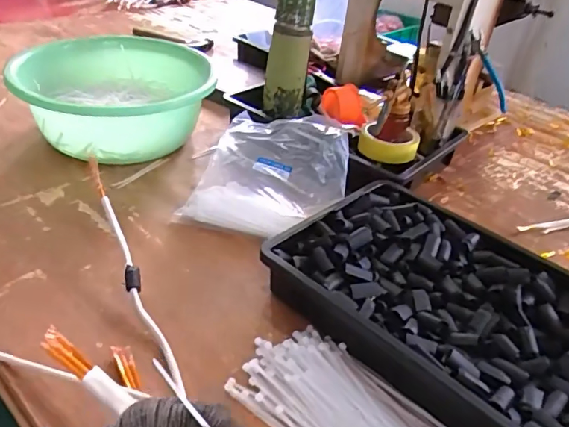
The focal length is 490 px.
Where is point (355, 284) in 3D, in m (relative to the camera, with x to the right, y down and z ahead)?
(0.072, 0.073, 0.503)

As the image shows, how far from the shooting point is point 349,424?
43.6cm

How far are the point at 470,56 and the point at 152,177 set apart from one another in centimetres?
59.2

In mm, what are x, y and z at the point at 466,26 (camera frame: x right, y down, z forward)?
(308, -317, 828)

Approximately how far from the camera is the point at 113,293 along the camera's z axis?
541 mm

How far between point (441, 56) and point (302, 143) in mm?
328

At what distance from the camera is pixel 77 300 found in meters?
0.526

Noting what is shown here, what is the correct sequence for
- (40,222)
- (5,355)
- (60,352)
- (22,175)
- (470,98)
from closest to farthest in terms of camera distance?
(60,352), (5,355), (40,222), (22,175), (470,98)

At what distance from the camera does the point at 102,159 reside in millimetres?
728

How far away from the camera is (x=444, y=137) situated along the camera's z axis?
81.3 cm

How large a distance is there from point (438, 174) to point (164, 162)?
0.463 m

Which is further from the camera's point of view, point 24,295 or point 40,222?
point 40,222

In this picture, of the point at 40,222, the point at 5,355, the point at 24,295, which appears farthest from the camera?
the point at 40,222

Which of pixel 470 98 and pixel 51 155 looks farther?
pixel 470 98

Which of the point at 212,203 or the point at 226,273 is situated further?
the point at 212,203

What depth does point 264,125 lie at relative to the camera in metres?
0.775

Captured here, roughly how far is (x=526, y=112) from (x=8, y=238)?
1042 millimetres

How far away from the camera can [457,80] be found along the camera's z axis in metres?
0.768

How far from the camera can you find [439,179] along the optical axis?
0.823m

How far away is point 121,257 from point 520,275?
0.454m

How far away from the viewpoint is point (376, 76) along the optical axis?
1162 mm

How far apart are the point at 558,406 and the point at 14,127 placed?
2.833ft

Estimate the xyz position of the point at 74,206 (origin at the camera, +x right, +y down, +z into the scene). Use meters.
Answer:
(-0.285, -0.010, 0.657)
